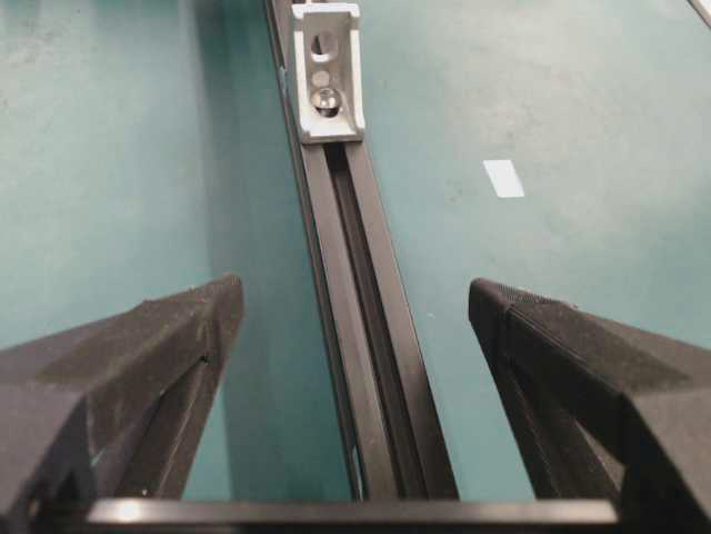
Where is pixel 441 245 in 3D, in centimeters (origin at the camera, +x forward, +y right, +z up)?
(23.2, 3.2, 0.6)

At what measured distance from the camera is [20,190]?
223mm

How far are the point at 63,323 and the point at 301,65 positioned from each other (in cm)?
9.8

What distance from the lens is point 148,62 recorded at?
10.43 inches

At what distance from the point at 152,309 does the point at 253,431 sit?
0.209 ft

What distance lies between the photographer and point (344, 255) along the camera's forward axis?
0.180 metres

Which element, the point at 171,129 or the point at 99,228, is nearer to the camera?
the point at 99,228

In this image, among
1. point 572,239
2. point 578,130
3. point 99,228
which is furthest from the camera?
point 578,130

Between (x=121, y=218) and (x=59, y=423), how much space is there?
0.140 meters

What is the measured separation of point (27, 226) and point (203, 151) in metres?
0.062

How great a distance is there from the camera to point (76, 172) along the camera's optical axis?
23.0 cm

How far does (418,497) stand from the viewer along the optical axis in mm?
145

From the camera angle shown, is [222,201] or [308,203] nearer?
[308,203]

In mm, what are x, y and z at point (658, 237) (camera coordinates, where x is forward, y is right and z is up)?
(246, 110, 9)

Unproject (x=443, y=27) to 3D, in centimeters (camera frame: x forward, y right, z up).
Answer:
(30.3, 4.3, 10.1)

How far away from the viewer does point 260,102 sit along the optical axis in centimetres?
26.0

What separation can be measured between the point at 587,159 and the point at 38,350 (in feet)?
0.702

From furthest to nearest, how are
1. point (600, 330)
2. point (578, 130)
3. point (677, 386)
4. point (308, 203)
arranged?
point (578, 130), point (308, 203), point (600, 330), point (677, 386)

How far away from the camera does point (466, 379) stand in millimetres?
203

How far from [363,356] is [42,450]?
0.086m

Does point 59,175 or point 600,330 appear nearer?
point 600,330

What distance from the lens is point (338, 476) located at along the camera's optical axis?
181mm

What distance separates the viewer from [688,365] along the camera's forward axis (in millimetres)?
99
